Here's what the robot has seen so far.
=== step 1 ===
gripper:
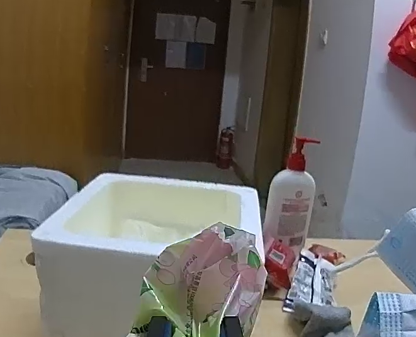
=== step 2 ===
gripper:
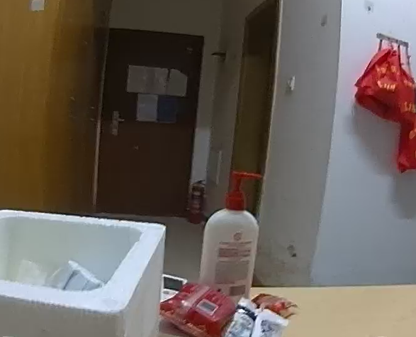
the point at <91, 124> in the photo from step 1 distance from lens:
1.89 m
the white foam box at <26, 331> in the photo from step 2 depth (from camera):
0.18 m
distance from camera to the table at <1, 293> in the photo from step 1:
0.44 m
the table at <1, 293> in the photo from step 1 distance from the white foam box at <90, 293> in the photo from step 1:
0.26 m
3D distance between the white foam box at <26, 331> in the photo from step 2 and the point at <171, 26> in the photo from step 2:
4.25 m
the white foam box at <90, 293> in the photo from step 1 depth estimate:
0.27 m
